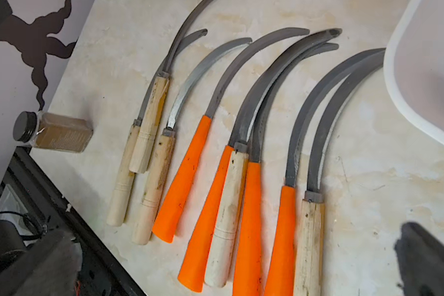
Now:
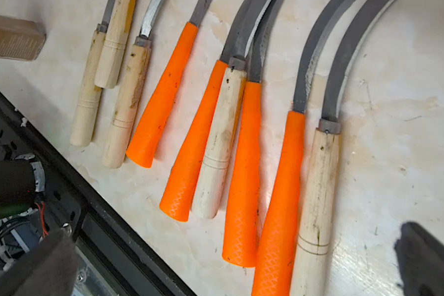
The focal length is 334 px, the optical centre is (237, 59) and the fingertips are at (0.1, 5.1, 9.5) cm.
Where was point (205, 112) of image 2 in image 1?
[216, 190]
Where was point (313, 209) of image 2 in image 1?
[302, 271]
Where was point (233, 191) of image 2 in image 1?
[239, 261]
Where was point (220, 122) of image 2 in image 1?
[227, 197]
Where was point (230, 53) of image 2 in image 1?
[235, 139]
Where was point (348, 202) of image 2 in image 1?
[334, 266]
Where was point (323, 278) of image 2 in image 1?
out of view
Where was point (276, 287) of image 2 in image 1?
out of view
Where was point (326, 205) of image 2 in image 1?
[313, 267]
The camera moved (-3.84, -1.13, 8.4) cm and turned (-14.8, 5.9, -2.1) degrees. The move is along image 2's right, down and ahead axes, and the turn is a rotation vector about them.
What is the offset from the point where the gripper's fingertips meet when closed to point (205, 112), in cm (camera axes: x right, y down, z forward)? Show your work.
In image 1: (216, 190)
Lens distortion: small
With the camera's turn undone = (216, 190) rotated by (14.8, -5.9, 2.1) degrees = (180, 97)
Parallax in x = 180 − 205 = -25 px
Pixels from centre = 180 − 237 = -57 px
Depth = (focal length × move right − pixels from centre × move ahead) / parallax = (334 × (-3.84) − (-57) × 8.4) / (-25) = (-1282.56 − (-478.8)) / (-25) = -803.76 / (-25) = 32.2 cm
Right of the camera ≈ -3.1 cm
Down from the camera ≈ 4.8 cm
Offset = (right, down, depth) − fingertips = (-3.1, 4.8, 32.2) − (0.1, 5.1, 9.5) = (-3.2, -0.3, 22.7) cm
Between the fingers? no
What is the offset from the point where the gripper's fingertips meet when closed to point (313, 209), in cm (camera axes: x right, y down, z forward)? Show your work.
In image 1: (302, 271)
Lens distortion: small
With the camera's turn undone = (302, 271) rotated by (14.8, -5.9, 2.1) degrees = (256, 164)
Parallax in x = 256 − 313 = -57 px
Pixels from centre = 256 − 237 = 19 px
Depth = (focal length × move right − pixels from centre × move ahead) / parallax = (334 × (-3.84) − 19 × 8.4) / (-57) = (-1282.56 − 159.6) / (-57) = -1442.16 / (-57) = 25.3 cm
Right of the camera ≈ 5.8 cm
Down from the camera ≈ 10.6 cm
Offset = (right, down, depth) − fingertips = (5.8, 10.6, 25.3) − (0.1, 5.1, 9.5) = (5.7, 5.5, 15.8) cm
Between the fingers? no
